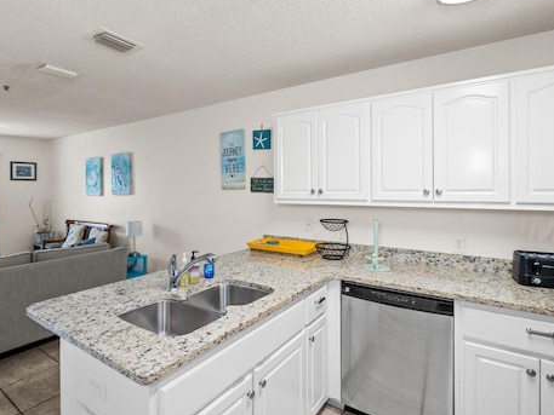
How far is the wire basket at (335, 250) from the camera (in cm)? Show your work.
Edges: (316, 246), (350, 248)
True size ≈ 27.7 cm
Size in the image = √((350 − 316)² + (248 − 246)²) = 34 px
Focal length ≈ 320 px
Depth = focal length × true size ÷ size in the image = 320 × 27.7 ÷ 34 = 260.7 cm
